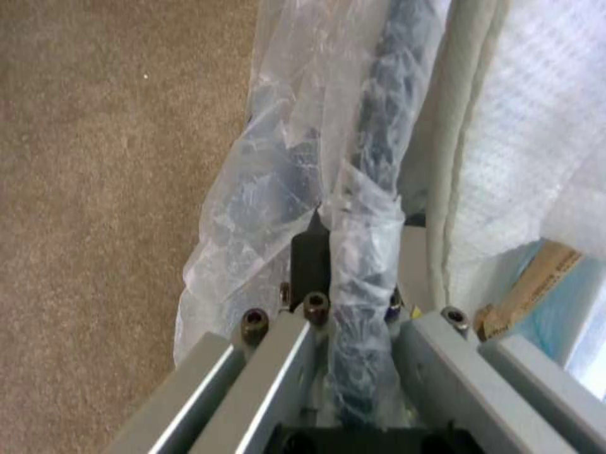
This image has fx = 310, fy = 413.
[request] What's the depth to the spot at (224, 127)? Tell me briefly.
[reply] I'd say 417 millimetres.
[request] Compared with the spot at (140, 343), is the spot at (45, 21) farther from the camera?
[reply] yep
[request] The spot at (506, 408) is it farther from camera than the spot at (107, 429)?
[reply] nope
